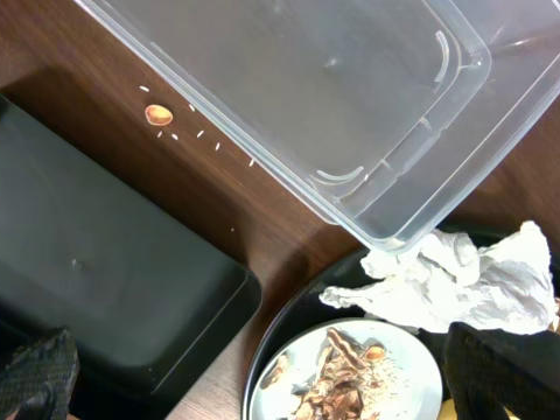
To move the plate seen at <370, 331> toward the frame edge it is already nearest, should the wrist yaw right or left? Return JSON. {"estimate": "left"}
Were the photo reflected across its horizontal midline, where would the plate seen at <370, 331> end up, right or left? Return JSON. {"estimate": "right"}
